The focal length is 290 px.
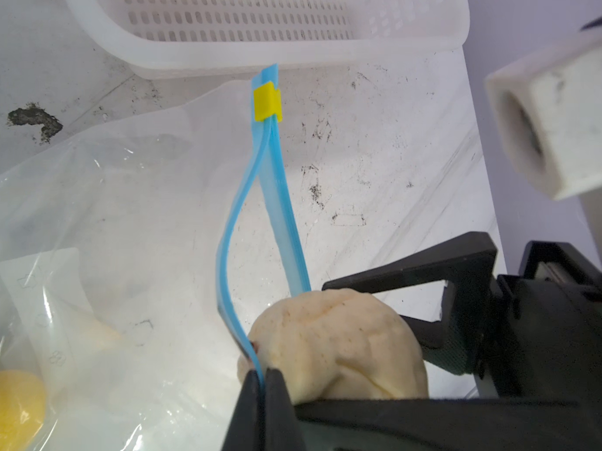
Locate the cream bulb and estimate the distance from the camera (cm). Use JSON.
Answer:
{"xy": [338, 348], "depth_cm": 10.4}

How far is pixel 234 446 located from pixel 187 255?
0.21 m

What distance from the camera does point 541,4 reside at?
475 millimetres

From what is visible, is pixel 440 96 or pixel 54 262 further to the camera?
pixel 440 96

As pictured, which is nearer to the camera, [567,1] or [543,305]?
[543,305]

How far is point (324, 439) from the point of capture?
9.7 centimetres

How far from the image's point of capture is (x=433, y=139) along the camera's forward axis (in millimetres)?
452

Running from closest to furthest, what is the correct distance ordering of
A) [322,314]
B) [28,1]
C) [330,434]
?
[330,434], [322,314], [28,1]

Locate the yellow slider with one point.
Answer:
(267, 103)

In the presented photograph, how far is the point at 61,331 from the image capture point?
0.648ft

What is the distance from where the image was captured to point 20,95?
0.618 feet

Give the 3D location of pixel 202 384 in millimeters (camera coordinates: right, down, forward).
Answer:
(-88, 131, 253)

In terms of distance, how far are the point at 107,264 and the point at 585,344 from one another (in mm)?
261

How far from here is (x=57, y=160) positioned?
0.20m

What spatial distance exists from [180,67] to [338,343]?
0.15 m

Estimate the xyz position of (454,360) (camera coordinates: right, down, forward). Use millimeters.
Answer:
(76, 63, 159)

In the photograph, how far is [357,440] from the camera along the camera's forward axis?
9.1cm

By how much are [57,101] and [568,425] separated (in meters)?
0.30

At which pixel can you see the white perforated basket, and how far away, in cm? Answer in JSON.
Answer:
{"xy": [262, 13], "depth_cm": 29.4}

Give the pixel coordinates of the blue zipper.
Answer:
(275, 199)

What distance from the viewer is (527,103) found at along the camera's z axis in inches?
2.72
